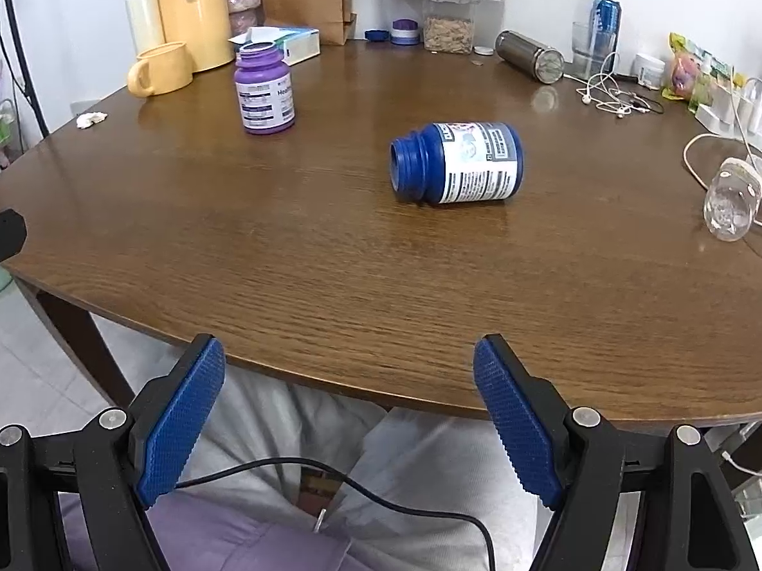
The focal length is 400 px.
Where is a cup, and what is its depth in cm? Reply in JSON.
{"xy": [163, 69], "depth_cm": 57.8}
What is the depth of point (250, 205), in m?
0.327
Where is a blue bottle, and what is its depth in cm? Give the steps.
Location: (442, 162)
Edges: (456, 123), (458, 202)
Apparent size = sqrt((458 - 456)^2 + (202 - 123)^2) = 79 px
True size ≈ 5.9 cm
Depth = focal length * true size / apparent size = 400 * 5.9 / 79 = 29.9 cm
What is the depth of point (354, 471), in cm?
33.7
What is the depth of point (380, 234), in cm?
29.0
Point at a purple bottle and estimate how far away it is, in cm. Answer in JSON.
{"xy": [260, 78], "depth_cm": 38.7}
